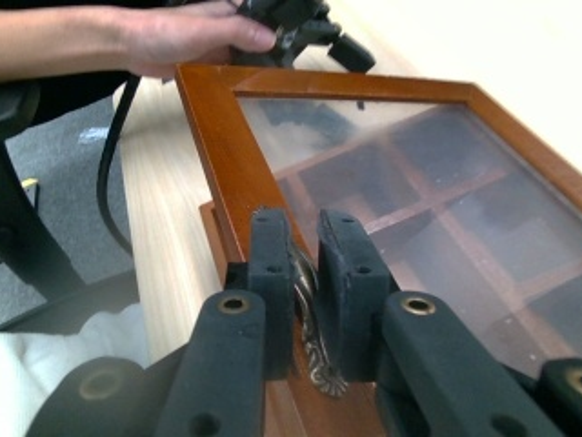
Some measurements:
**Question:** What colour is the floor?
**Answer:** The floor is grey.

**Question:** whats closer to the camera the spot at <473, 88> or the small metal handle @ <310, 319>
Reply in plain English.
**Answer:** I'd say the small metal handle @ <310, 319>.

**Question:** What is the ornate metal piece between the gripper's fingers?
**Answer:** It is a decorative handle on the wooden frame.

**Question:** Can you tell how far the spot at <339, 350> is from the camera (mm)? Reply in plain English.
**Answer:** Somewhere near 83 millimeters.

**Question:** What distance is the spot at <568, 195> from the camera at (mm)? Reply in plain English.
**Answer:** About 248 millimeters from the camera.

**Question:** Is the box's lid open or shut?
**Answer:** Shut or nearly shut

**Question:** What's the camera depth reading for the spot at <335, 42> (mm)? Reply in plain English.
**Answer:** I'd say 351 millimeters.

